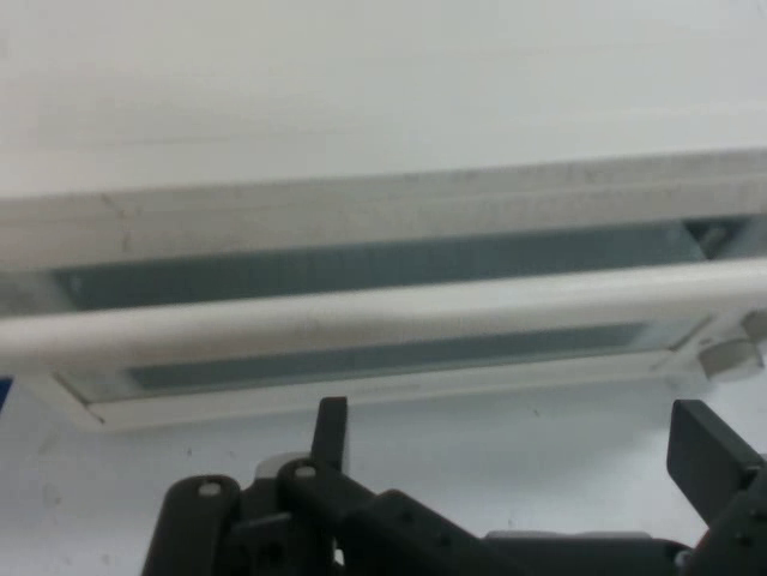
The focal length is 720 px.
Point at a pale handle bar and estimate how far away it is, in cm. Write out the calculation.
Position in the image: (384, 316)
Endpoints: (381, 289), (385, 344)
Size in the image = √((385 - 381)² + (344 - 289)²) = 55 px
Actual size ≈ 2.3 cm
Distance = focal length × actual size / size in the image = 720 × 2.3 / 55 = 30.1 cm
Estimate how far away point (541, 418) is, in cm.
55.3
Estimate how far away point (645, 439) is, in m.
0.549
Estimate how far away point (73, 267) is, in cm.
30.9
